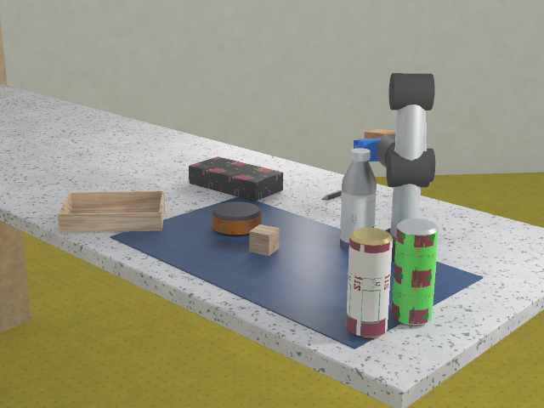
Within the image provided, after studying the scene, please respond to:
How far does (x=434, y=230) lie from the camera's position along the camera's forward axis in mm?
1032

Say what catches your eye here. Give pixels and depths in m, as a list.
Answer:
- can [414, 271]: 1.040 m
- tray [110, 206]: 1.487 m

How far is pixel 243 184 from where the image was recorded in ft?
5.052

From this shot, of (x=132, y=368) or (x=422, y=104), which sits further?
(x=132, y=368)

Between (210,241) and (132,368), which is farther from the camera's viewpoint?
(132,368)

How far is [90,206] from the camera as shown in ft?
4.871

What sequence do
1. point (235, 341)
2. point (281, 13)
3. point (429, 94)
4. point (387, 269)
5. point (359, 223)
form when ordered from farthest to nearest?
point (281, 13), point (235, 341), point (359, 223), point (429, 94), point (387, 269)

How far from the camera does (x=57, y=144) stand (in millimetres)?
1912

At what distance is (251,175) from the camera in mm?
1561

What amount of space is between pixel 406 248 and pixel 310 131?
11.023 feet

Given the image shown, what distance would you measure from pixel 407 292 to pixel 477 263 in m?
0.264

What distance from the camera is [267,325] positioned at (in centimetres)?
107.3

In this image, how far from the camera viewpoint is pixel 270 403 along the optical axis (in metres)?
2.397

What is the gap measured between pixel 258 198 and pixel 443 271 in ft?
1.415

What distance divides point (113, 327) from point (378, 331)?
6.374 ft

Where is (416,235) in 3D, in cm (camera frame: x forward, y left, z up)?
(102.4, -18.1, -4.0)

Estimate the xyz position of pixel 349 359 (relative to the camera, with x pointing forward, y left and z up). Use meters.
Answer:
(0.992, -0.094, -0.189)

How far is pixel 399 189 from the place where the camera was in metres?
1.244
